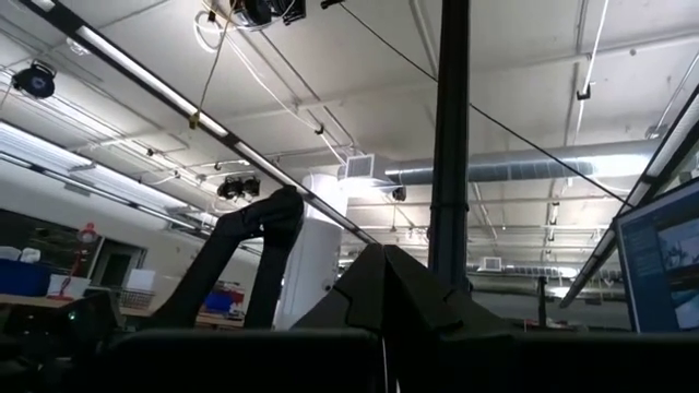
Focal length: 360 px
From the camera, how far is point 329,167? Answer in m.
4.46 m

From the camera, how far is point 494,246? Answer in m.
5.13 m

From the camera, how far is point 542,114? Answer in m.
3.15 m

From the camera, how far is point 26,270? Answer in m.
2.20 m

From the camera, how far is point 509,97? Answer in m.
3.02 m

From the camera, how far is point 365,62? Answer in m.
2.91 m

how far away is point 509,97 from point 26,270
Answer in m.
3.72 m

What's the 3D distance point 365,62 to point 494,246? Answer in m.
3.47 m

